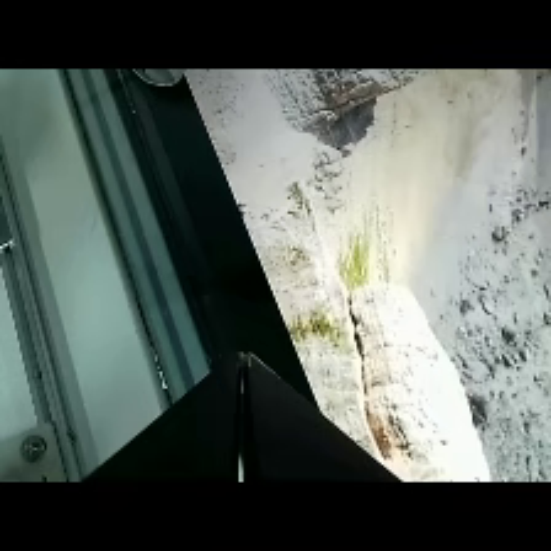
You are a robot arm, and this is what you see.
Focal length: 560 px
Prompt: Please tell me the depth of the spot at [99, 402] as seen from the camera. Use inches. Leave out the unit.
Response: 18.0

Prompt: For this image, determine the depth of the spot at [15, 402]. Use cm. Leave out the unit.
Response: 48.4

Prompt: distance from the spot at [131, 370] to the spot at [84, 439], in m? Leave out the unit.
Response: 0.067

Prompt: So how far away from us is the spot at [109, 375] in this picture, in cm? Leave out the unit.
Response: 45.9

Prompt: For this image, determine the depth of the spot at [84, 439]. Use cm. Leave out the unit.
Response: 45.4

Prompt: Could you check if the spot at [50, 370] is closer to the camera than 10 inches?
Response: No.

